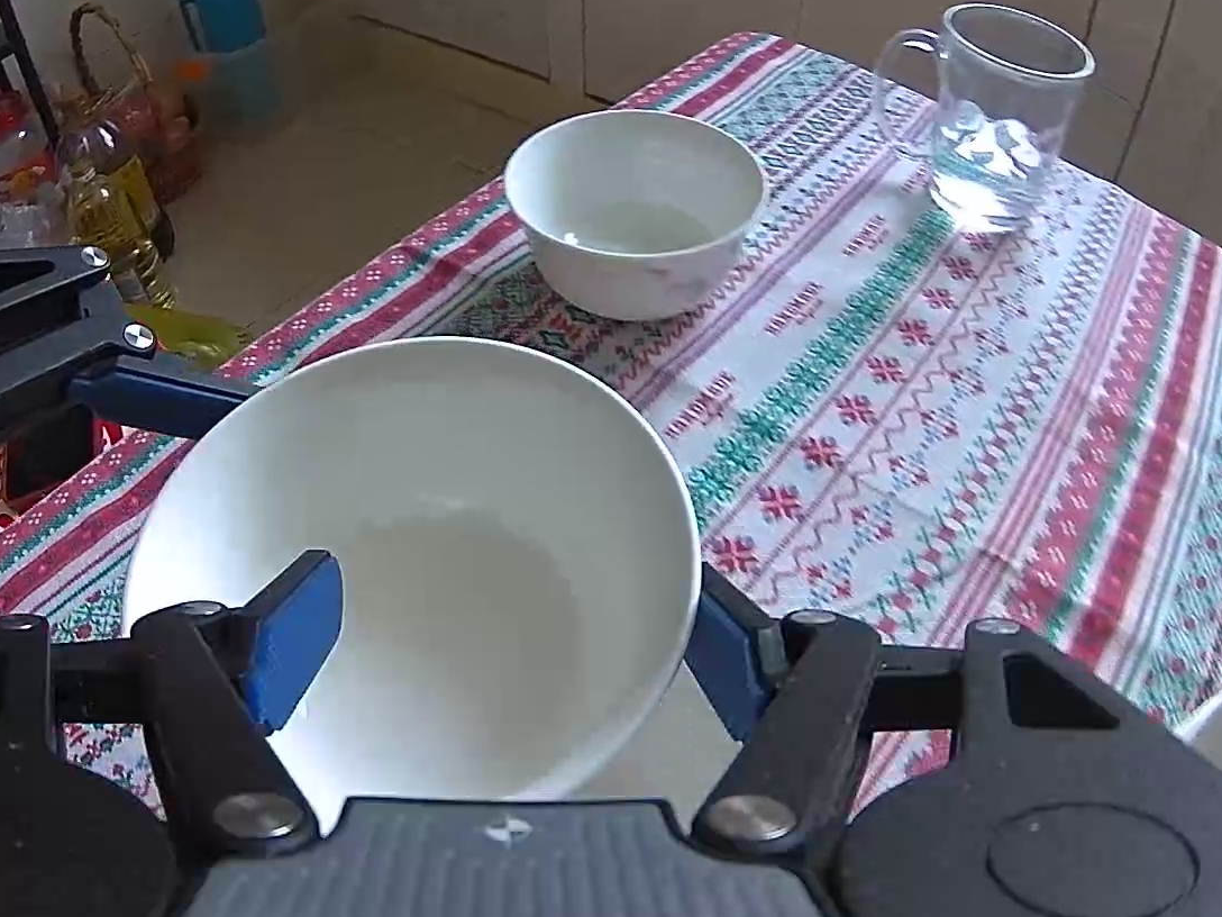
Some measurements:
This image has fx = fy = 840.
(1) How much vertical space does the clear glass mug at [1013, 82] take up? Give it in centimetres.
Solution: 9.6cm
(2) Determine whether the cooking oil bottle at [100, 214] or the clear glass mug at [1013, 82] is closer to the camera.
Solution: the clear glass mug
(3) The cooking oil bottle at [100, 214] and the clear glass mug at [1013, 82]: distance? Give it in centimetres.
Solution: 111.9cm
